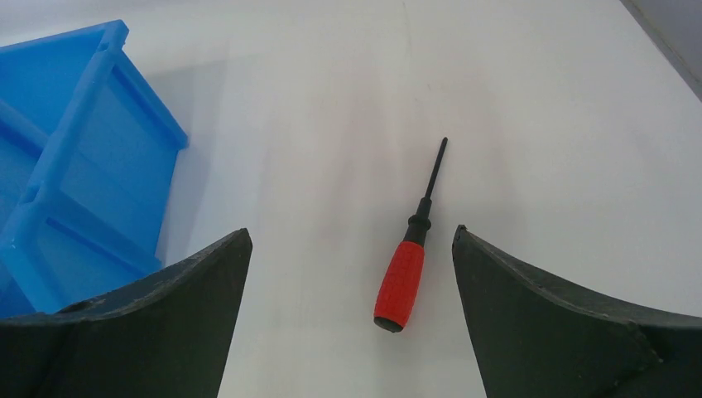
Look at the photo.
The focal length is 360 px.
How much greater is the camera distance to the point at x=435, y=140 than to the red handle at x=401, y=286, in cm? Digits only.
8.8

Report the depth value at the point at x=102, y=371. Report lengths in cm. Digits only.
6.3

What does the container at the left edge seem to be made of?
It seems to be made of hard plastic.

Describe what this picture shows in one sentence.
A screwdriver with a red and black handle lies on a white surface between two dark gripper fingers, with part of a blue bin at the left.

Given the point at x=204, y=50 and the point at x=254, y=331, return the one closer to the camera.
point at x=254, y=331

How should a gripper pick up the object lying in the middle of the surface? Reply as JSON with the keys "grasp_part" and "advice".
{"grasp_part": "handle", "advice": "Close the fingers across the thick handle, lift gently, and keep the thin tip from hitting anything."}

